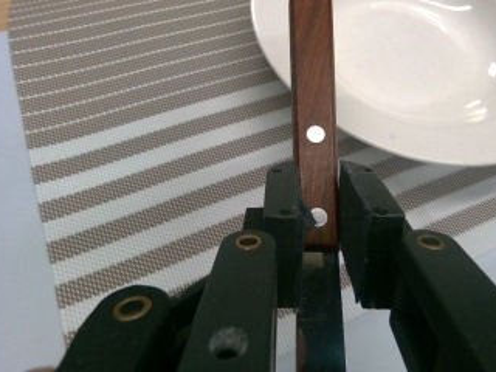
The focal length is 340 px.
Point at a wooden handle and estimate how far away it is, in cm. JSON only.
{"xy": [312, 31], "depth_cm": 11.1}
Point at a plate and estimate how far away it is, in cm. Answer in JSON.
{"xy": [462, 72], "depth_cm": 23.1}
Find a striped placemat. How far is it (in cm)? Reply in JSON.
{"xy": [154, 95], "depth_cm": 21.0}
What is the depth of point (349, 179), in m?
0.091
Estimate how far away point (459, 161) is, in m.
0.168
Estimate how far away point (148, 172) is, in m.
0.187
